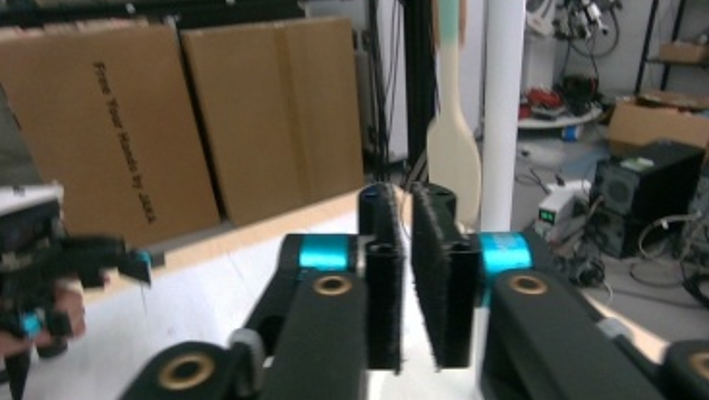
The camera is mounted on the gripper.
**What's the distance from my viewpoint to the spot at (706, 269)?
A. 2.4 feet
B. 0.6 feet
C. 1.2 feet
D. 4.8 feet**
D. 4.8 feet

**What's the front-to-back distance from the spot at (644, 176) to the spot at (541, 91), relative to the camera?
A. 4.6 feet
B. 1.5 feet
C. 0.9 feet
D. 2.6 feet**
A. 4.6 feet

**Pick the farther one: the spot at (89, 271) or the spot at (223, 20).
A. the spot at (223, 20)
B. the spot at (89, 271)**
A. the spot at (223, 20)

